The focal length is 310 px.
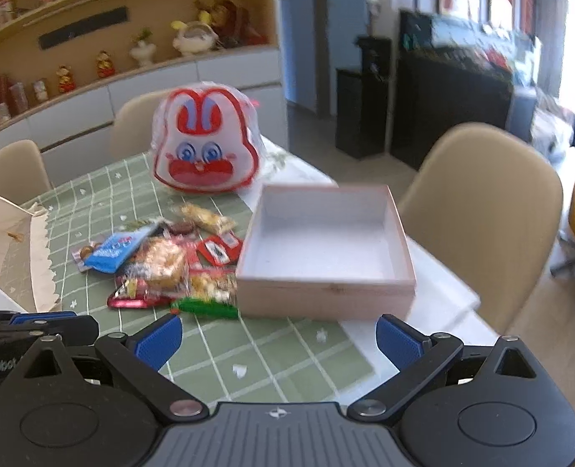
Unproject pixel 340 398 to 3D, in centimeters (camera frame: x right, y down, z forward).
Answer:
(5.3, 16.4, 27.5)

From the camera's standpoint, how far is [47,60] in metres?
1.038

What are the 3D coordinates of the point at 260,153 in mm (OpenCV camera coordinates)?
(-48, -144, 547)

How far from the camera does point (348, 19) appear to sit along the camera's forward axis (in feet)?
7.732

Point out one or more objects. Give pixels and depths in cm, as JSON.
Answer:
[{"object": "shelf", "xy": [107, 44], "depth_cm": 116.9}]

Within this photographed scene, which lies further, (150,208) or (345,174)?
(345,174)

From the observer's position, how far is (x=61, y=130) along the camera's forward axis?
1.090 m

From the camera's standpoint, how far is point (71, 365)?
61 mm

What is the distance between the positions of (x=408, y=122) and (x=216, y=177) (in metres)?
2.097

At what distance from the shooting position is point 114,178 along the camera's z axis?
65.5cm

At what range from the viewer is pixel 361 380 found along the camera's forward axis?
29.0 cm

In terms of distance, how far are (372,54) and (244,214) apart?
82.84 inches

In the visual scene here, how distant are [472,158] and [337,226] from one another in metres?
0.403

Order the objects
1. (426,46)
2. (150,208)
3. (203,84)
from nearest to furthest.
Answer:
1. (203,84)
2. (150,208)
3. (426,46)

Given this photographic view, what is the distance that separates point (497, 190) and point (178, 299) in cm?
64.3

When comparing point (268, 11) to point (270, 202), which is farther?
point (268, 11)

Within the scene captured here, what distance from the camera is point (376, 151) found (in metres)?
2.472

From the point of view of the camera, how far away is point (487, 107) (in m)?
1.489
